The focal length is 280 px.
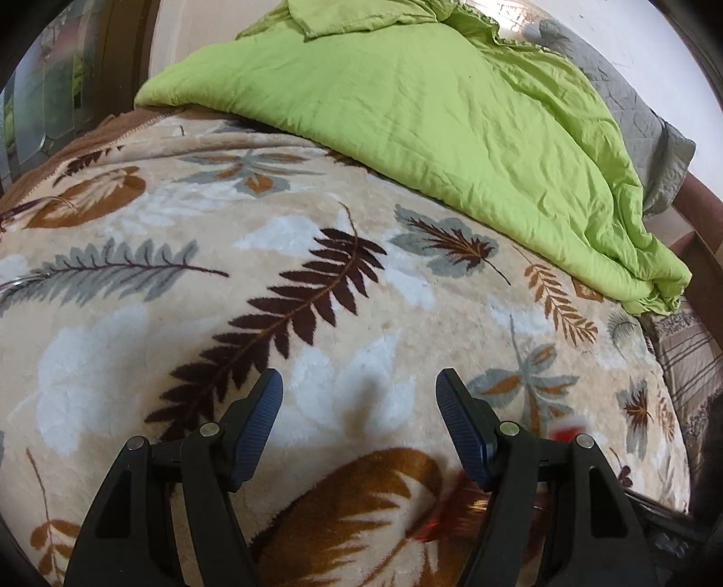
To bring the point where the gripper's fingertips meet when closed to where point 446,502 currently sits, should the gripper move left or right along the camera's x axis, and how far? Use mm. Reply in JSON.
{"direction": "right", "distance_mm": 49}

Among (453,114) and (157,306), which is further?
(453,114)

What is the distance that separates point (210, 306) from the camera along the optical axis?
0.15 m

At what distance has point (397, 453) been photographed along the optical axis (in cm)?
13.6

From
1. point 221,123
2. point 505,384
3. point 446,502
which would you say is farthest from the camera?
point 221,123

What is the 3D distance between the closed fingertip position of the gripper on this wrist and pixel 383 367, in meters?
0.04

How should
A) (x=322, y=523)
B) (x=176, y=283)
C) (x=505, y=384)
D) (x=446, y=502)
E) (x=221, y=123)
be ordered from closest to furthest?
(x=322, y=523)
(x=446, y=502)
(x=176, y=283)
(x=505, y=384)
(x=221, y=123)

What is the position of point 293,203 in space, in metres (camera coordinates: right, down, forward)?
(-0.055, -0.080, 0.214)

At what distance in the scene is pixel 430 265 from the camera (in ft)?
0.84

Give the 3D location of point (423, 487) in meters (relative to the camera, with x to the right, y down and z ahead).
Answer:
(0.035, 0.102, 0.125)

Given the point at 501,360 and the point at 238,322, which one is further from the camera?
the point at 501,360

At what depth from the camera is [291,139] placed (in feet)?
1.08

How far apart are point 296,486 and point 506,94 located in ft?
2.12

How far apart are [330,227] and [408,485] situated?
7.83 inches

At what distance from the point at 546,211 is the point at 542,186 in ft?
0.16

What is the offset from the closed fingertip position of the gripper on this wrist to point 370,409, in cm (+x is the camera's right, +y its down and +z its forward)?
(0.6, 2.7, 1.9)

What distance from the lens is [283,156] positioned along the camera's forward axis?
314 millimetres

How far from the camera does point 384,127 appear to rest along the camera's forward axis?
0.33 m

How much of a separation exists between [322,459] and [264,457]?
0.03m

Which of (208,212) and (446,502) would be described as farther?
(208,212)

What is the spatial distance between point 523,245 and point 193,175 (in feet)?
1.49

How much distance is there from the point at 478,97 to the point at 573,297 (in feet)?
1.20

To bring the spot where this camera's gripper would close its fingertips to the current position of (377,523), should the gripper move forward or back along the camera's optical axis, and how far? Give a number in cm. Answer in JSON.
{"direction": "back", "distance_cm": 2.5}

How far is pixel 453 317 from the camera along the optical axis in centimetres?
22.2

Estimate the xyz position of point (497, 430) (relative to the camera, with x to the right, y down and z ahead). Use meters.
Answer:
(0.044, 0.042, 0.075)

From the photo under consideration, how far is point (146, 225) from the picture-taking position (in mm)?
175

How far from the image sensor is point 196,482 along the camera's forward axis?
5.1 cm
